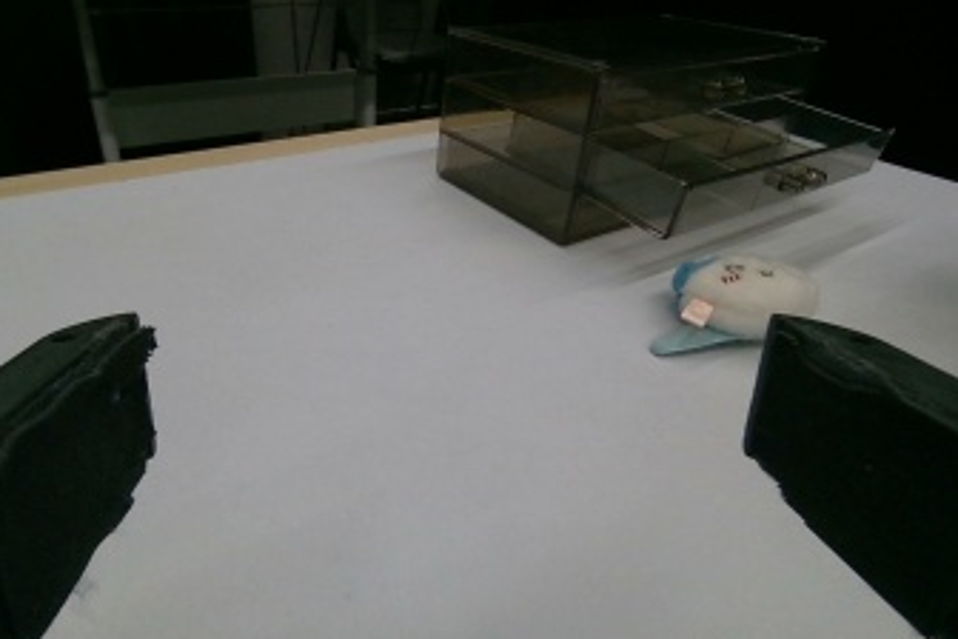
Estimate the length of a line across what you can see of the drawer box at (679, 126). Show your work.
Real span ≈ 27.6 cm
Opposite edges: (444, 140), (840, 117)
Span in pixels = √((840 - 444)² + (140 - 117)²) = 397 px
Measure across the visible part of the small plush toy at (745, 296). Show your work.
Real span ≈ 6.5 cm
Opposite edges: (676, 308), (814, 285)
Span in pixels = √((814 - 676)² + (308 - 285)²) = 140 px
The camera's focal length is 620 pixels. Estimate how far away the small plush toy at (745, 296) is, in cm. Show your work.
Depth = focal length × real span / span in pixels = 620 × 6.5 / 140 = 28.8 cm
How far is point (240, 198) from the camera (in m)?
0.417
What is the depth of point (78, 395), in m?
0.073
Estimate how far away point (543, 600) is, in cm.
18.5
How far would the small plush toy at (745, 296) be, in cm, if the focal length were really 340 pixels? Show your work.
Depth = focal length × real span / span in pixels = 340 × 6.5 / 140 = 15.8 cm
